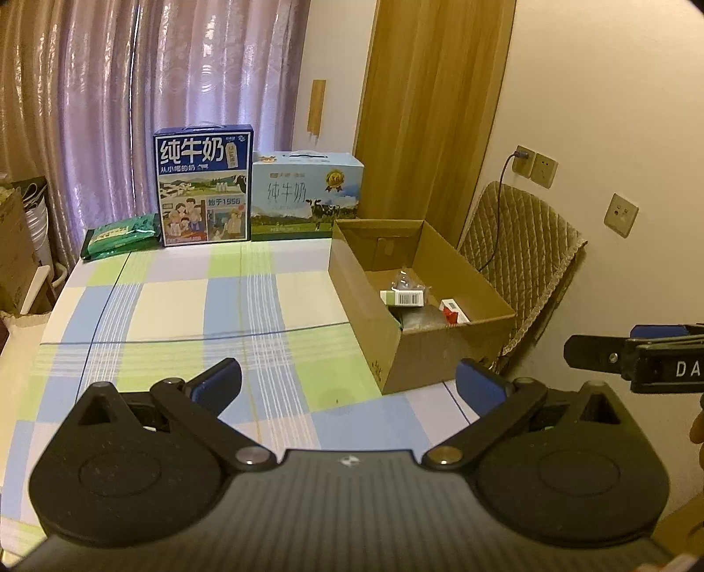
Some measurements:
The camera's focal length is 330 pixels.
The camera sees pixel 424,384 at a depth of 47.3 cm.
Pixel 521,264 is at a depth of 92.9 cm.
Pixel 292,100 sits 137.9 cm from the camera.
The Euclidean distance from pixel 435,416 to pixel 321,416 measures 16.8 cm.
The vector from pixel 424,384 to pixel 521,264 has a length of 65.4 cm.
